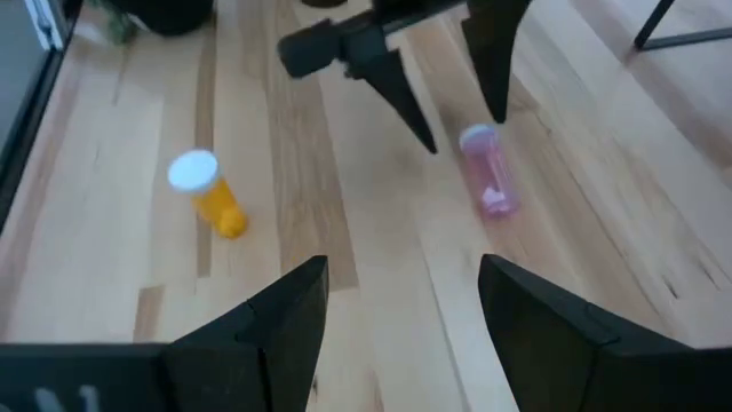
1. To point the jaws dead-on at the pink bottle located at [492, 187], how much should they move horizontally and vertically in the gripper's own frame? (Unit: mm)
Shift 72 mm right and 21 mm down.
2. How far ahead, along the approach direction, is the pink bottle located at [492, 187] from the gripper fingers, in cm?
About 14.8 cm.
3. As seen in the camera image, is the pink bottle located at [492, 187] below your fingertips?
No.
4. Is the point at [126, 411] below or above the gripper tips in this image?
The point at [126, 411] appears below the gripper tips in the image.
